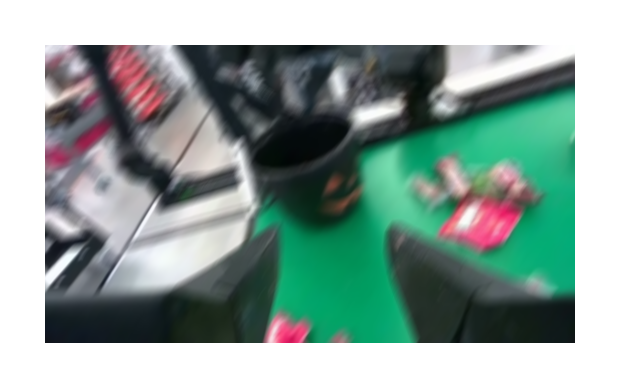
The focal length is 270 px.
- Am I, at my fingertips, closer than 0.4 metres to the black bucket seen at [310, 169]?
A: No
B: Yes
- B
